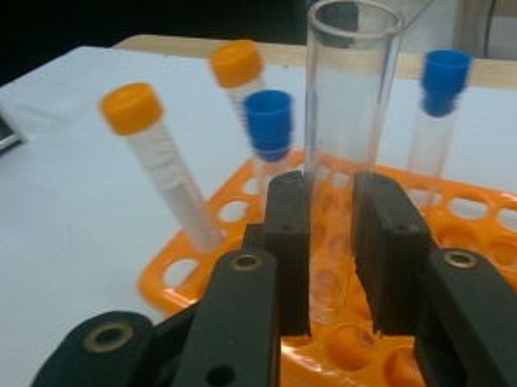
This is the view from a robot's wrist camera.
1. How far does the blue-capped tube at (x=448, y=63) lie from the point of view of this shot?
127 mm
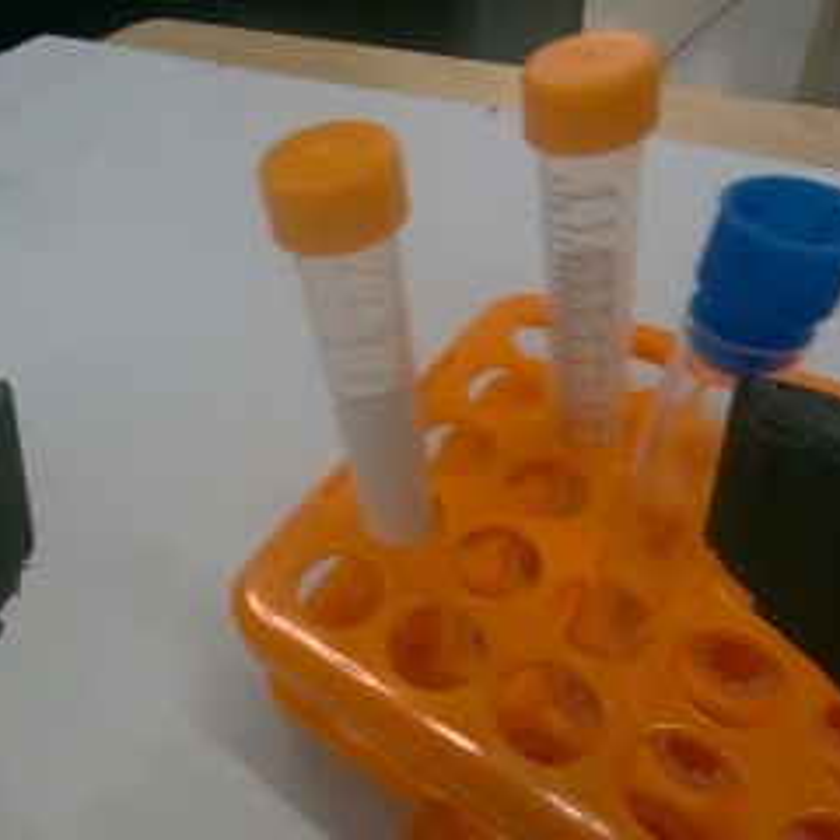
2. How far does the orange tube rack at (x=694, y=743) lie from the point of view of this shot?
122 mm
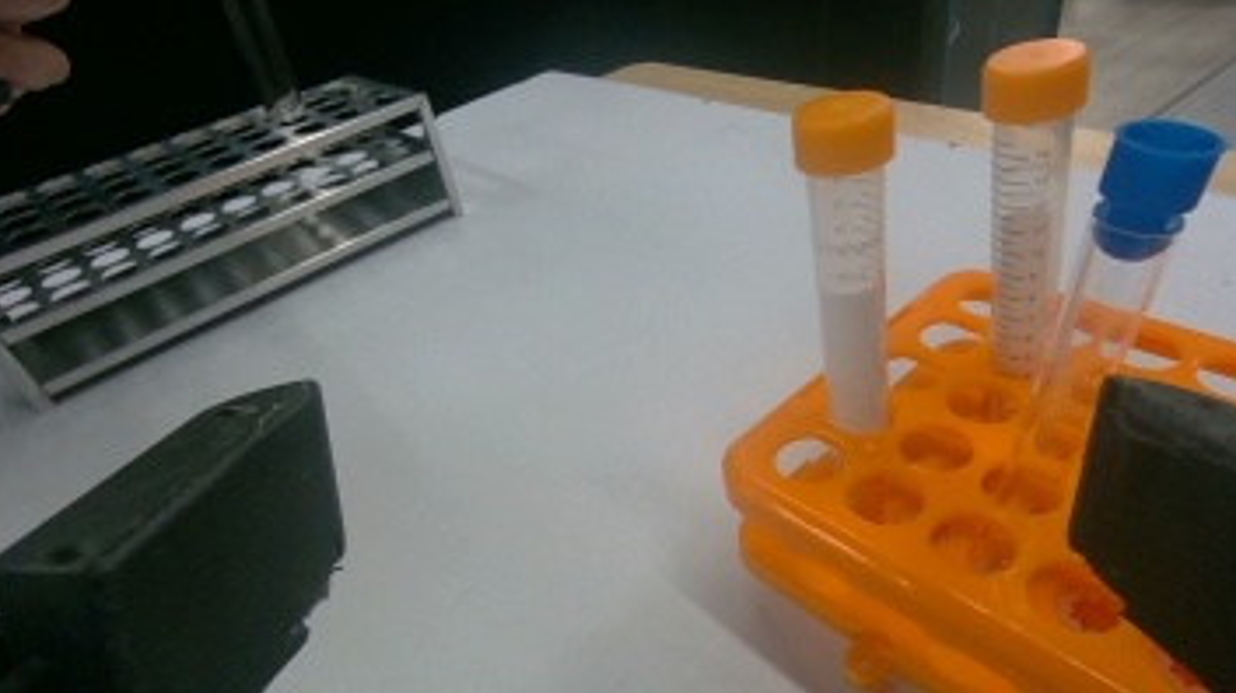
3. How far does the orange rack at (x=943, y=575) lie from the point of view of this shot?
161 mm
